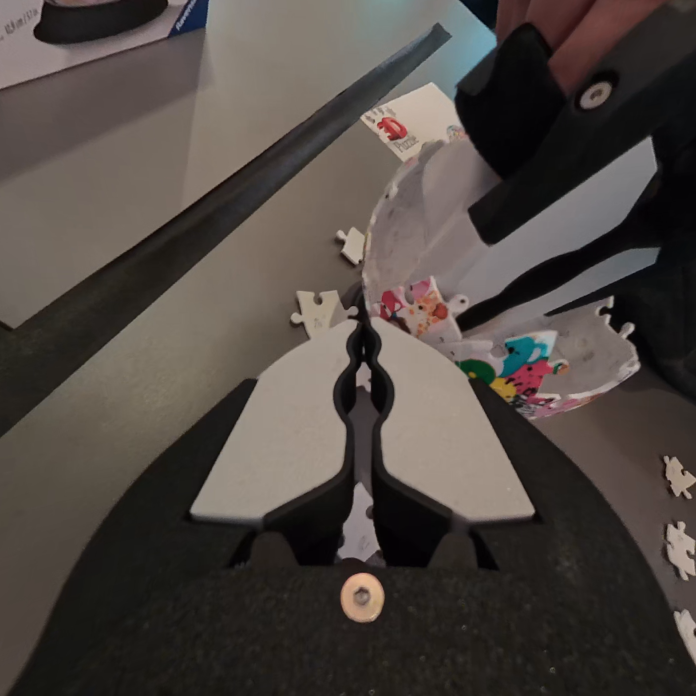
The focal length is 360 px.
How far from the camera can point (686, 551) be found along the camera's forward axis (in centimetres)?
24.1

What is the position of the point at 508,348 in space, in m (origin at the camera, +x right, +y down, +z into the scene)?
(0.051, 0.000, 0.110)

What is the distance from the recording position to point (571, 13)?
0.09 meters

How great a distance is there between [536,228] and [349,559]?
14.2cm

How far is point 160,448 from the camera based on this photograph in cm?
13.9

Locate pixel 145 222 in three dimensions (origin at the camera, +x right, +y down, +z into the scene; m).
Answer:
(-0.094, -0.059, 0.174)

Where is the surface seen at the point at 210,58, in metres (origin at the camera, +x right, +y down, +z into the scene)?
(-0.088, -0.187, 0.238)

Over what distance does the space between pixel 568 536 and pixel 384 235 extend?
0.373 feet

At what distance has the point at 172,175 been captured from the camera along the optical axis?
0.19m

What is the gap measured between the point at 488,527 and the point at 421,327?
0.07 meters

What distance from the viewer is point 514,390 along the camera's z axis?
0.395ft

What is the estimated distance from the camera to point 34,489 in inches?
4.75

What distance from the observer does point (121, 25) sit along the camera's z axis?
0.20 meters

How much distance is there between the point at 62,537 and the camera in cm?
11.9

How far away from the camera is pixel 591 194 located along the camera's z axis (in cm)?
8.6

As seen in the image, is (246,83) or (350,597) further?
(246,83)

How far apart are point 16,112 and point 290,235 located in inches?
5.04

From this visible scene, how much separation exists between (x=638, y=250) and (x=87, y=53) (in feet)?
0.88
